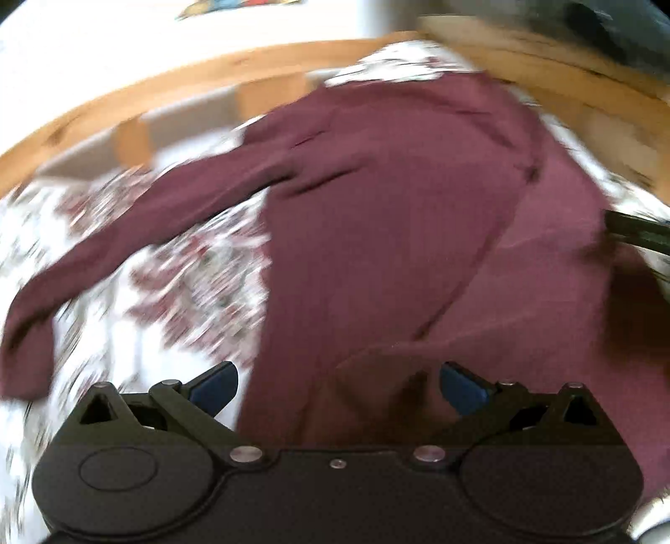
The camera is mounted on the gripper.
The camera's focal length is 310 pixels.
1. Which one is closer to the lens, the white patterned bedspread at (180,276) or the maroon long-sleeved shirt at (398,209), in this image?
white patterned bedspread
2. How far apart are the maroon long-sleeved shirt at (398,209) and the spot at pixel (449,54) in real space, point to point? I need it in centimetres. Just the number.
31.2
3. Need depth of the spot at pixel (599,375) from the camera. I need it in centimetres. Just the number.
15.5
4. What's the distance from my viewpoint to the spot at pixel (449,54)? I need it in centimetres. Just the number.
35.1
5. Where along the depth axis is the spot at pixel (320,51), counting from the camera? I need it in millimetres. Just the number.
396
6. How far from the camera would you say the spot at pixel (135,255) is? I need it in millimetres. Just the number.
247
